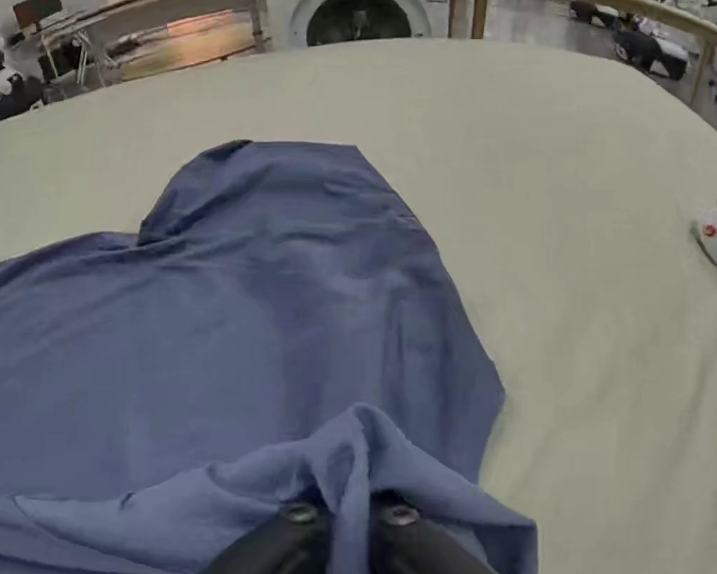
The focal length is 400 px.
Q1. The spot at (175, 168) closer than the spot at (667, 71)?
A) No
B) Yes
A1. B

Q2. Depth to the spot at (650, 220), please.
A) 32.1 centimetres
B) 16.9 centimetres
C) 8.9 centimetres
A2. A

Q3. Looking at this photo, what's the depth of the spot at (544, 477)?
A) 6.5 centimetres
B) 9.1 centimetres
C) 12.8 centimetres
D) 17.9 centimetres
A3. D

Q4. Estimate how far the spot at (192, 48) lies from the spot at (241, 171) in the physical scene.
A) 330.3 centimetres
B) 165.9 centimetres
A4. B

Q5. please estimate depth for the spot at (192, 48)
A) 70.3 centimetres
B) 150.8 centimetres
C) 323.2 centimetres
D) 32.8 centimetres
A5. B

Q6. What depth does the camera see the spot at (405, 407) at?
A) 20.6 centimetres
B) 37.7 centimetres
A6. A

